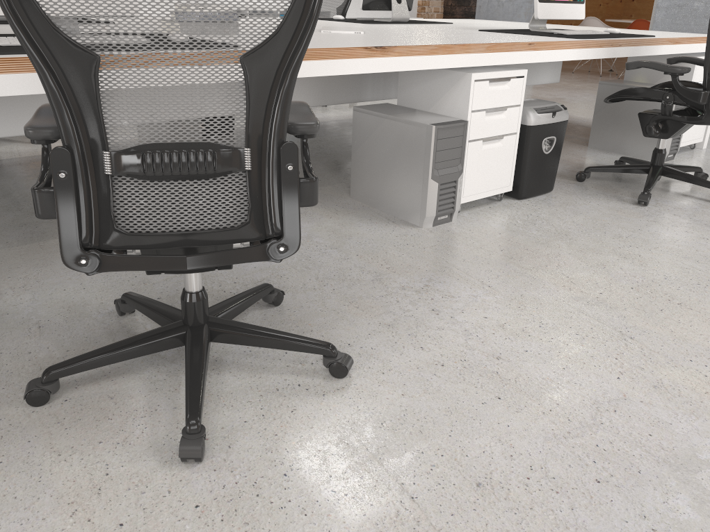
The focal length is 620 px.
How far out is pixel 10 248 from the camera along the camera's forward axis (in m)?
2.34

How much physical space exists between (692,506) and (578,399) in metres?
0.37

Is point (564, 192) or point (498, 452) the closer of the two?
point (498, 452)

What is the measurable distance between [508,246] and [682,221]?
99 cm

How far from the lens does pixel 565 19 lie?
358 centimetres

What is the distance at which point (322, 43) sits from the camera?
2266mm

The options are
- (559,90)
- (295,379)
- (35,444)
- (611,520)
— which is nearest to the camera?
(611,520)

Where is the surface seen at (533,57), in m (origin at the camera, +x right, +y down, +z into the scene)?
(0.82, -0.96, 2.80)

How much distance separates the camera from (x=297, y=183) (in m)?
1.28

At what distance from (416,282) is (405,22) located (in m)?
2.68

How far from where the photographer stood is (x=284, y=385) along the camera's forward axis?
1601mm

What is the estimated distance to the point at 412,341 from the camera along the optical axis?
1821 millimetres

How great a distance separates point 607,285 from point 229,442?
1.48m

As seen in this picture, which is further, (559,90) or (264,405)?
(559,90)

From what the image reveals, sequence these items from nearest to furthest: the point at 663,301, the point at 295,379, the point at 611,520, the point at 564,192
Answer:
the point at 611,520
the point at 295,379
the point at 663,301
the point at 564,192

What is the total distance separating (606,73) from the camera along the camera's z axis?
877 centimetres

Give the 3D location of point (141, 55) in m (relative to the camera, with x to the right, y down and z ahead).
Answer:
(-0.40, -0.39, 1.13)

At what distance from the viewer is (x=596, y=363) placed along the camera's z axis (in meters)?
1.74

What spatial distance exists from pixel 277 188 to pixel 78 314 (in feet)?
3.19

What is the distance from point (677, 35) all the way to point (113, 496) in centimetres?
417

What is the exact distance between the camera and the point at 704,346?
1.85m

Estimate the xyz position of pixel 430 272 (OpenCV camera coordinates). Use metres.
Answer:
(0.28, 0.02, 2.27)

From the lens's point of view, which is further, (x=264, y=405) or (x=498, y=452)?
(x=264, y=405)
